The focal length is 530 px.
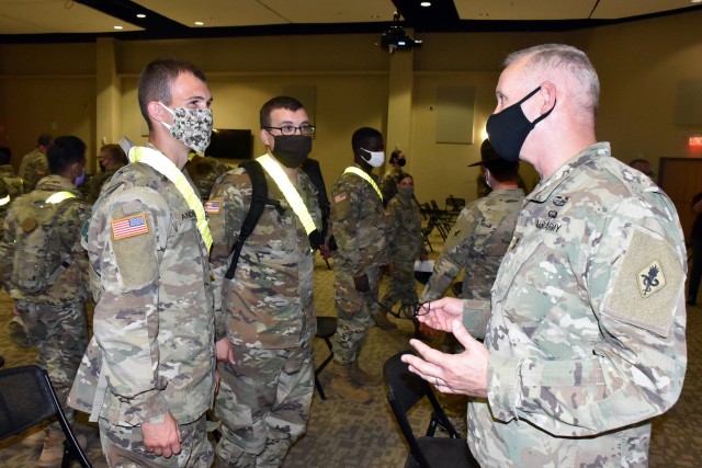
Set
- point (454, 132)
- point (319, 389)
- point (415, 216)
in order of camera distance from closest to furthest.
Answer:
point (319, 389)
point (415, 216)
point (454, 132)

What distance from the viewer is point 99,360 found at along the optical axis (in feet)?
5.58

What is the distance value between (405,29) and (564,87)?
38.2 ft

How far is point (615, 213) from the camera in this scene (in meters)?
1.13

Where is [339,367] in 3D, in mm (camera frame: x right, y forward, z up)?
(-85, 3893, -989)

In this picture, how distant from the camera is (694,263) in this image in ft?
21.0

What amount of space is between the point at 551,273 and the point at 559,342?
0.53 feet

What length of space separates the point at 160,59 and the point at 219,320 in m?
1.12

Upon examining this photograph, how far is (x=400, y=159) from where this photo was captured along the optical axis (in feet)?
22.8

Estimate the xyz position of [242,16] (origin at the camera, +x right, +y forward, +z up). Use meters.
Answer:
(-2.25, 10.96, 4.52)

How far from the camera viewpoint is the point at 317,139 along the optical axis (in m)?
13.4

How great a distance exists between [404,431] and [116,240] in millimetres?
1184

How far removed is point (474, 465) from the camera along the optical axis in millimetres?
2023

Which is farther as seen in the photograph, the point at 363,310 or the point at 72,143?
the point at 363,310

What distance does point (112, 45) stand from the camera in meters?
13.9

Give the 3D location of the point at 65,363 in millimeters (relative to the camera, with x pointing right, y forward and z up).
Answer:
(-1614, 2977, -731)

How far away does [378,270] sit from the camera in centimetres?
410

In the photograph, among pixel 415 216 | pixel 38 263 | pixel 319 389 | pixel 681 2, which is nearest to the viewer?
pixel 38 263

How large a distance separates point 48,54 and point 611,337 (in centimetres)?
1735

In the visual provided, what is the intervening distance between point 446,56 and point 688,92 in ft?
16.5

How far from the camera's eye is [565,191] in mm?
1265

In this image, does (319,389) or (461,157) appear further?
(461,157)

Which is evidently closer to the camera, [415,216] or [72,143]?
[72,143]
